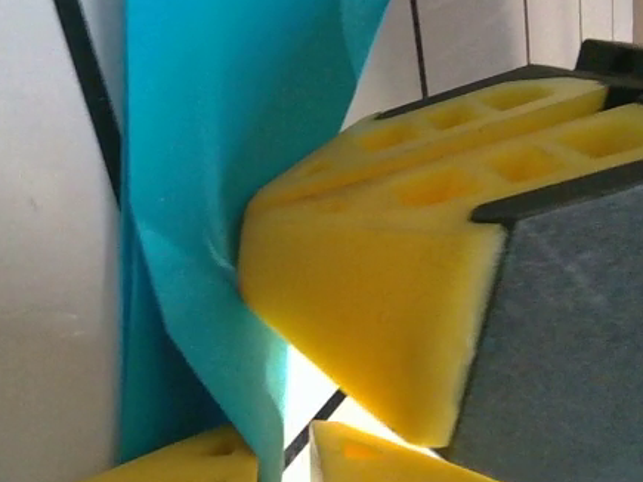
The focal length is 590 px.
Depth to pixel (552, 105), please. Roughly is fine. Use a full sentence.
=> Pixel (552, 105) appears at a camera distance of 10 cm.
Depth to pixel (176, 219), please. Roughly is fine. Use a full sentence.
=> Pixel (176, 219) appears at a camera distance of 8 cm.
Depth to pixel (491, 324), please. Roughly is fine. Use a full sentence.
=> Pixel (491, 324) appears at a camera distance of 7 cm.
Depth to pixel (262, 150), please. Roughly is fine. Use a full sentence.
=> Pixel (262, 150) appears at a camera distance of 10 cm.
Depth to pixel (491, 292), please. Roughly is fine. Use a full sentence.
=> Pixel (491, 292) appears at a camera distance of 7 cm.
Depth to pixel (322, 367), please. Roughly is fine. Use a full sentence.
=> Pixel (322, 367) appears at a camera distance of 9 cm.
